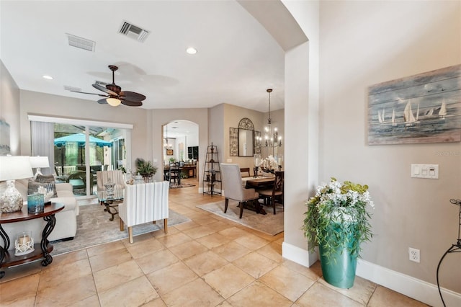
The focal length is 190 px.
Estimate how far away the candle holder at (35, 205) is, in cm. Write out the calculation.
Edges: (36, 193), (36, 214)
True span ≈ 24.4 cm
Span in the image = 214 − 193 = 21 px
Depth = focal length × true span / span in the image = 190 × 24.4 / 21 = 220.8 cm
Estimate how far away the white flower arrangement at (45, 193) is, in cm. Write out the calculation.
Edges: (37, 188), (53, 195)
True span ≈ 25.8 cm
Span in the image = √((53 − 37)² + (195 − 188)²) = 17 px
Depth = focal length × true span / span in the image = 190 × 25.8 / 17 = 288.4 cm
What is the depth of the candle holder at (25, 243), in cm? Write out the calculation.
Edges: (24, 231), (24, 255)
True span ≈ 27.4 cm
Span in the image = 255 − 231 = 24 px
Depth = focal length × true span / span in the image = 190 × 27.4 / 24 = 216.9 cm
